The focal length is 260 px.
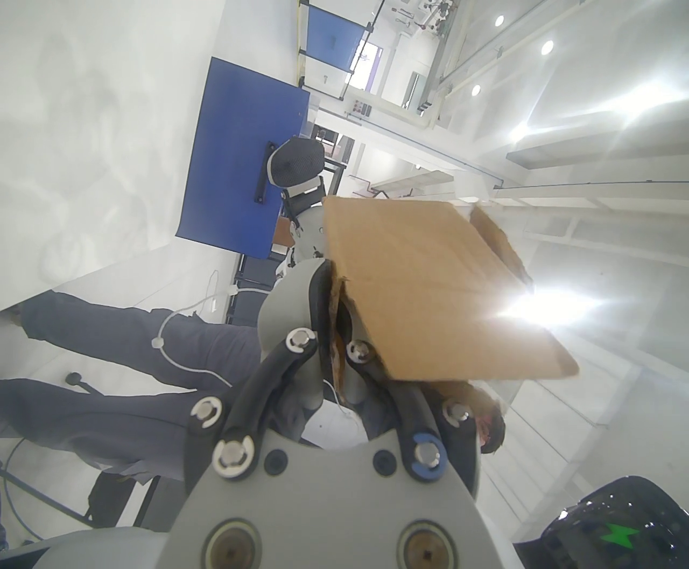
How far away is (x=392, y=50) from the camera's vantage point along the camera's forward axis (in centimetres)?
546.1

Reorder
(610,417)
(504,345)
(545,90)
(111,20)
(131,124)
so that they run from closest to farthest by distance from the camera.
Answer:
(504,345), (111,20), (131,124), (610,417), (545,90)

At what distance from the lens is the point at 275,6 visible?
265.0 centimetres

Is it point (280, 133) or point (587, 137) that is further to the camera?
point (587, 137)

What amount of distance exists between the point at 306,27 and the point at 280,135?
4778 mm

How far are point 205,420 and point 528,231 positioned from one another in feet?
21.341

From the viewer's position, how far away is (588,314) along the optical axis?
4.255m

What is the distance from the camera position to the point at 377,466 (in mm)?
61

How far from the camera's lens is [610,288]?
3.982 meters

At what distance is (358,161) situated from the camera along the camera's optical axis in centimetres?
689.2

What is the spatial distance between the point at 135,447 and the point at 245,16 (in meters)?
3.046

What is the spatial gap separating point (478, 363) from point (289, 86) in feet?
2.208

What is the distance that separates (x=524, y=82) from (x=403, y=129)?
2.242 m

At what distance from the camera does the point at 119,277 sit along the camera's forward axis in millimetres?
1368

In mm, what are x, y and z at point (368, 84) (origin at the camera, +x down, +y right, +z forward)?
(-4509, 759, 5652)

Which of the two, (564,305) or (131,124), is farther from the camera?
(564,305)

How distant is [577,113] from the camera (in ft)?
12.330

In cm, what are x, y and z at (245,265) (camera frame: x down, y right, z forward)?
(-31.3, -148.6, 427.8)

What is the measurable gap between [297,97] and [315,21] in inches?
181.31

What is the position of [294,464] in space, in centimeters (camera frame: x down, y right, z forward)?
(4.3, -1.0, 6.1)

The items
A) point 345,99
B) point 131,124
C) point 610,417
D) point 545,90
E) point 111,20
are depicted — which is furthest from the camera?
point 345,99

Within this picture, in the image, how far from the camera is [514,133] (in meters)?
4.651

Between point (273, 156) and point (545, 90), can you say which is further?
point (545, 90)
